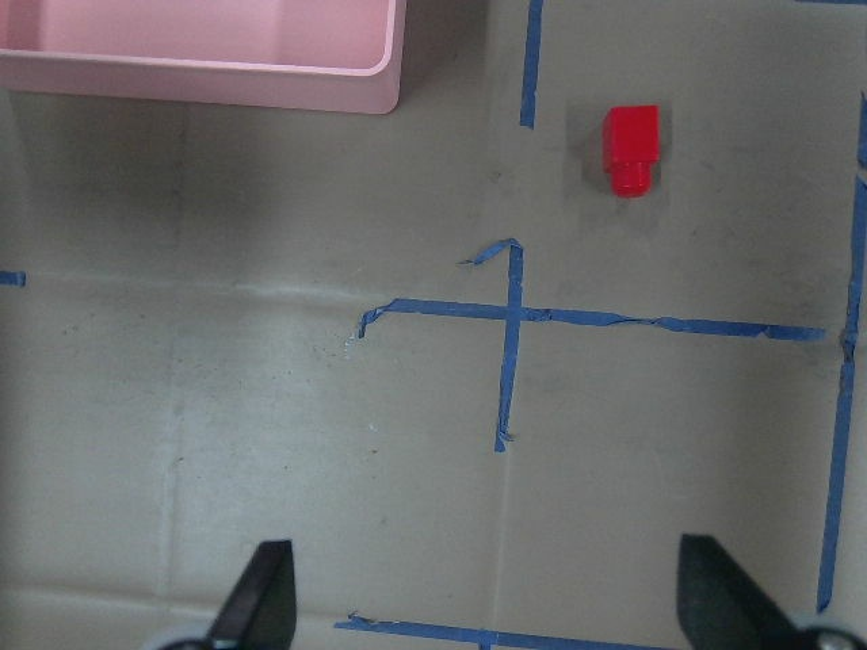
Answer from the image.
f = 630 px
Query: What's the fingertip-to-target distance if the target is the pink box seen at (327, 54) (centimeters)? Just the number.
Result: 40.4
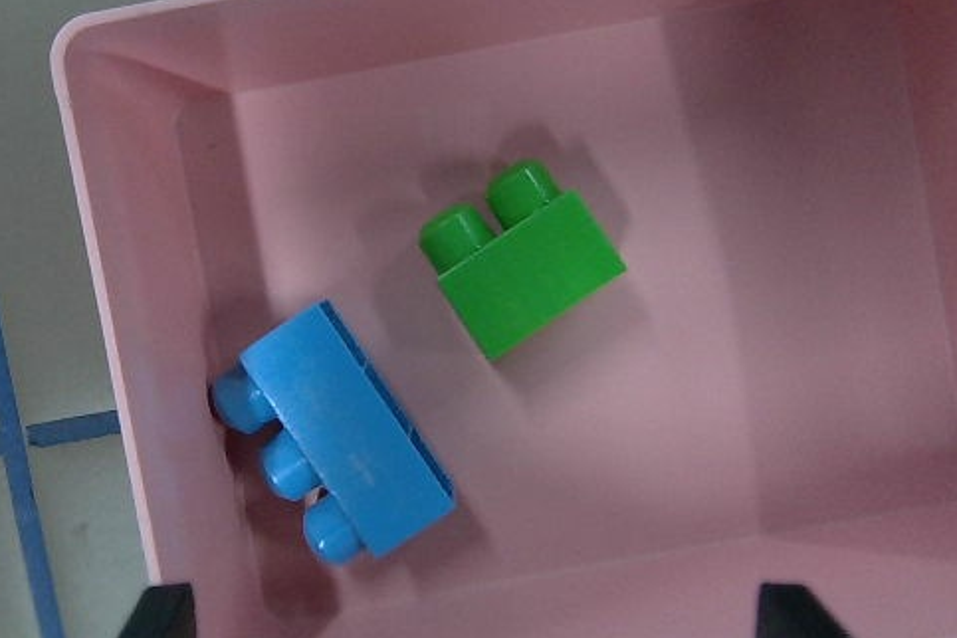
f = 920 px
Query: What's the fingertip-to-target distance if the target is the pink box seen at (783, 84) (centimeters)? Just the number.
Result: 30.6
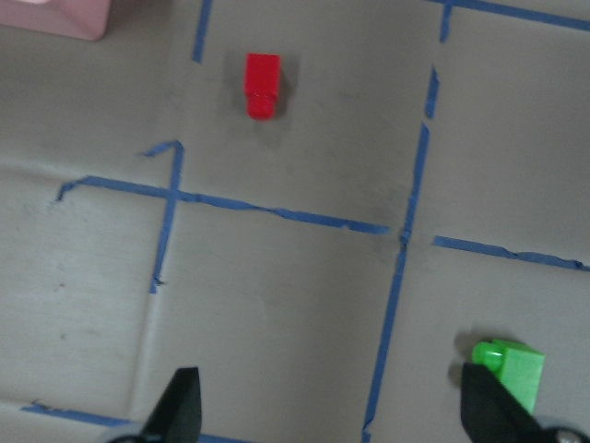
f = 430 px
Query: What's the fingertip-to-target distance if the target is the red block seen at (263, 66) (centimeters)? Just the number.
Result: 31.3
